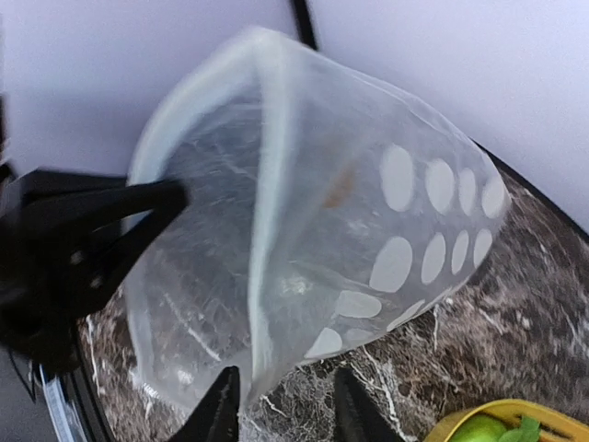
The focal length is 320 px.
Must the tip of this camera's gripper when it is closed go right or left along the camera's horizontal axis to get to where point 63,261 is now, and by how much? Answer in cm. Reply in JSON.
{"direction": "left", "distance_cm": 9.5}

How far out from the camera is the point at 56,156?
510mm

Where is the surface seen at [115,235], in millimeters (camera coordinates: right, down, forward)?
(-87, 7, 146)

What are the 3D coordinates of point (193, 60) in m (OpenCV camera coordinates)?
(-0.191, -0.333, 0.574)

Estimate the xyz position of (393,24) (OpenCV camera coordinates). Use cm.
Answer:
(18.6, -34.2, 45.3)

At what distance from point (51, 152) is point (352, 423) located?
0.67 m

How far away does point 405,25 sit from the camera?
43.3 centimetres

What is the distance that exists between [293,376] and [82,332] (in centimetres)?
36.5

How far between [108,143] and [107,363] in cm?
42.6

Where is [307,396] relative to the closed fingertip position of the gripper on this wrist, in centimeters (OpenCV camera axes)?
(2.4, 14.7, 22.9)

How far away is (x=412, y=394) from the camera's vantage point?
0.29 m

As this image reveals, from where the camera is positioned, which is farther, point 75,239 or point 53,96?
point 53,96

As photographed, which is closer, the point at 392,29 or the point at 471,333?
the point at 471,333

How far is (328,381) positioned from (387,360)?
72mm

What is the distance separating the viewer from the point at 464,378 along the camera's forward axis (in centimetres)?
28.7

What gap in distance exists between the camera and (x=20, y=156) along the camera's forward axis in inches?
17.96

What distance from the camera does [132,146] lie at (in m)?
0.61

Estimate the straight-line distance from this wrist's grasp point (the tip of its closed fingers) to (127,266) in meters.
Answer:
0.10

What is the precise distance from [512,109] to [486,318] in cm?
29.7

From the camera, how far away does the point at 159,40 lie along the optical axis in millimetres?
504

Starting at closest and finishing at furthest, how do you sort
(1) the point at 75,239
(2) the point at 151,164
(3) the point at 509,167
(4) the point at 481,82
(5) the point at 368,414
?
(5) the point at 368,414 → (1) the point at 75,239 → (2) the point at 151,164 → (4) the point at 481,82 → (3) the point at 509,167

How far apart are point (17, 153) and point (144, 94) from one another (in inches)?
11.38

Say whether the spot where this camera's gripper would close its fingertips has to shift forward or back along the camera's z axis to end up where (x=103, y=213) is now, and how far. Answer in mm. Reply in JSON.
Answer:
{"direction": "forward", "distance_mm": 26}

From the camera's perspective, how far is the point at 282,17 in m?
0.62

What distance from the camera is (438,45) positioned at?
0.41 m

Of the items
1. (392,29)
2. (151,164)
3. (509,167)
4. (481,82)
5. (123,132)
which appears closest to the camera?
(151,164)

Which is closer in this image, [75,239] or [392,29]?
[75,239]
